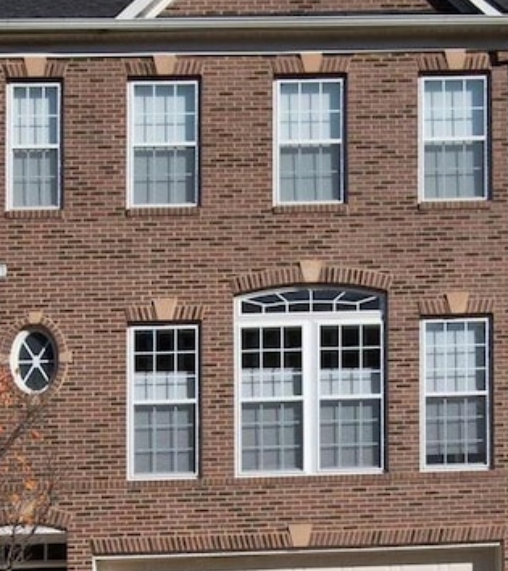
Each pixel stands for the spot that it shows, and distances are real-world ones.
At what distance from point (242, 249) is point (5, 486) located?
3.93 m

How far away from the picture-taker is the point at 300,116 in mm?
18062

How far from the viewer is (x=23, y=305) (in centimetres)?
1773

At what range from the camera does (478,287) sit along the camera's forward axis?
17.8 meters

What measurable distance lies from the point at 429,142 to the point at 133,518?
18.8ft

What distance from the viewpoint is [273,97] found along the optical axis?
59.0ft

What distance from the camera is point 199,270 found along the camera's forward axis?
17.8 metres

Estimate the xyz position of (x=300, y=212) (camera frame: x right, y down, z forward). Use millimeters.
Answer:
(563, -883, 17844)

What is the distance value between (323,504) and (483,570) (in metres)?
2.12

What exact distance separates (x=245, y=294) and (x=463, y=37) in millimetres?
4075

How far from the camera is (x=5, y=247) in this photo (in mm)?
17758

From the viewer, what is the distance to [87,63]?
58.9ft

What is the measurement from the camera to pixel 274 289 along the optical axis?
17.8 metres

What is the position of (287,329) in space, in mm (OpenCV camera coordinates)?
(408, 533, 17866)

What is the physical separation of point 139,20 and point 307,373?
4687 mm

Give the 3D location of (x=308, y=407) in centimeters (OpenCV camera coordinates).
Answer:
(65, 145, 1774)

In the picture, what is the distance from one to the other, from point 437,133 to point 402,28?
1339 mm

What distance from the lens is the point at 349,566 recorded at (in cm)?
1788
